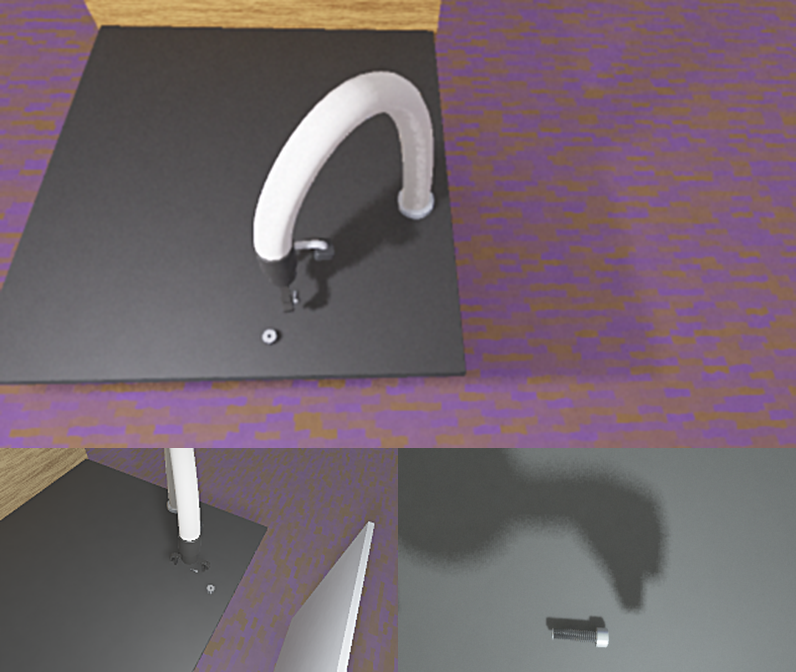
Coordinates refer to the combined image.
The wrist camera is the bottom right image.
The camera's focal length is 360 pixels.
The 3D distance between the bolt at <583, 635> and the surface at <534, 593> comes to 3.1 centimeters.
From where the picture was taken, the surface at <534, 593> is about 16.9 centimeters away.
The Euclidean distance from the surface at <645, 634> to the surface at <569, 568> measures 5.2 centimeters.
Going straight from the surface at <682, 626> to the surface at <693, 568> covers 3.0 centimeters.
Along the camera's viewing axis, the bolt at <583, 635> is 17.0 centimeters out.
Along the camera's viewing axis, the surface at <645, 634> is 18.1 centimeters out.
